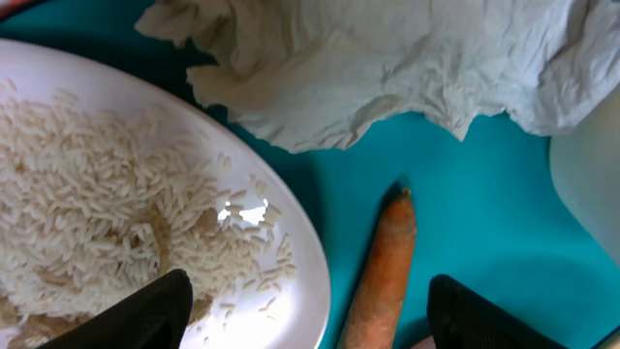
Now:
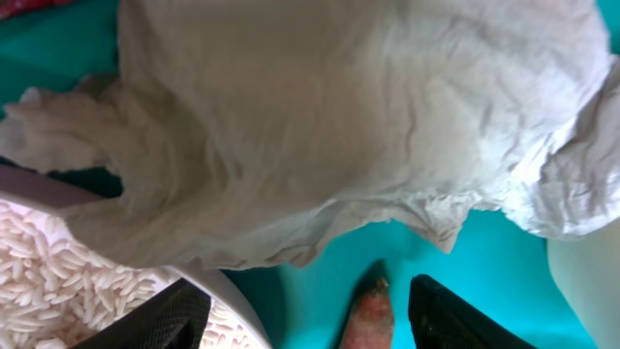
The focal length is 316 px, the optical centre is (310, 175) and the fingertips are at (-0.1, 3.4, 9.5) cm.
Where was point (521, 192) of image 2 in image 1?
[523, 97]
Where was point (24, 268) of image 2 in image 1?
[123, 166]
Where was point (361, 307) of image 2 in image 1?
[389, 213]
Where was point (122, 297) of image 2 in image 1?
[194, 198]
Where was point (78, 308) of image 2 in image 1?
[161, 204]
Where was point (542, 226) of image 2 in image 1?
[542, 127]
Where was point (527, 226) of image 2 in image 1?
[529, 128]
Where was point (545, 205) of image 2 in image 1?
[543, 106]
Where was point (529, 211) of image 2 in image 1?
[530, 116]
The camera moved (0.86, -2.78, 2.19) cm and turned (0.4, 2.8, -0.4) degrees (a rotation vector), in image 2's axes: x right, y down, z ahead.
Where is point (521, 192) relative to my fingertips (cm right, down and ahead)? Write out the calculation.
Match in image 1: (523, 97)
Lens distortion: small
Corrected for the turn = (523, 97) rotated by (-0.4, -2.8, 0.4) degrees = (501, 103)
Parallax in y = 103 − 192 = -89 px
Pixels from centre = 103 − 175 = -72 px
Depth = (focal length × move down − pixels from centre × move ahead) / parallax = (316 × (-2.78) − (-72) × 2.19) / (-89) = (-878.48 − (-157.68)) / (-89) = -720.8 / (-89) = 8.1 cm
Right of the camera = (x − centre x) × depth / focal length = (521 − 310) × 8.1 / 316 = 5.4 cm
Down from the camera = (y − centre y) × depth / focal length = (192 − 175) × 8.1 / 316 = 0.4 cm
From the fingertips = (right, down, depth) − fingertips = (5.4, 0.4, 8.1) − (-0.1, 3.4, 9.5) = (5.5, -3.0, -1.4) cm
Between the fingers? no
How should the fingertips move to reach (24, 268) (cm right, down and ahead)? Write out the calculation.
Match in image 1: (123, 166)
Lens distortion: small
Corrected for the turn = (123, 166) rotated by (-0.4, -2.8, 0.4) degrees = (102, 167)
Parallax in y = 167 − 268 = -101 px
Pixels from centre = 167 − 175 = -8 px
Depth = (focal length × move down − pixels from centre × move ahead) / parallax = (316 × (-2.78) − (-8) × 2.19) / (-101) = (-878.48 − (-17.52)) / (-101) = -860.96 / (-101) = 8.5 cm
Right of the camera = (x − centre x) × depth / focal length = (24 − 310) × 8.5 / 316 = -7.7 cm
Down from the camera = (y − centre y) × depth / focal length = (268 − 175) × 8.5 / 316 = 2.5 cm
From the fingertips = (right, down, depth) − fingertips = (-7.7, 2.5, 8.5) − (-0.1, 3.4, 9.5) = (-7.6, -0.9, -1.0) cm
Between the fingers? no
